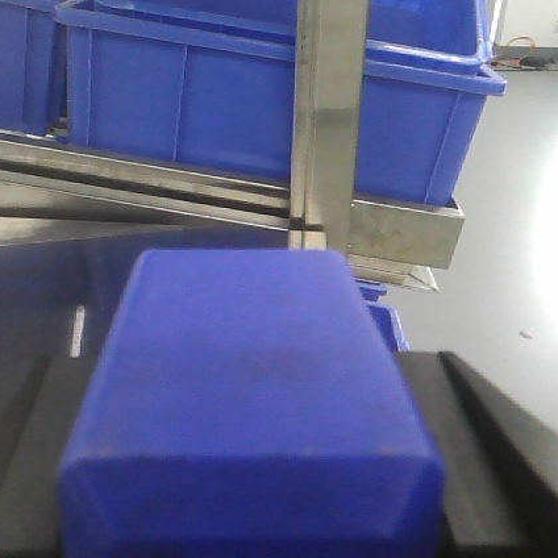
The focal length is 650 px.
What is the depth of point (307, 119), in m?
0.630
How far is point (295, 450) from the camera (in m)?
0.070
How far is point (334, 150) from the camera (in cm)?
63.6
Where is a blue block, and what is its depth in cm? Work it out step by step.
Location: (249, 425)
Endpoints: (84, 404), (413, 404)
Span in the image = 413 − 84 = 329 px
True span ≈ 3.9 cm
Distance = focal length × true span ÷ span in the image = 650 × 3.9 ÷ 329 = 7.7 cm
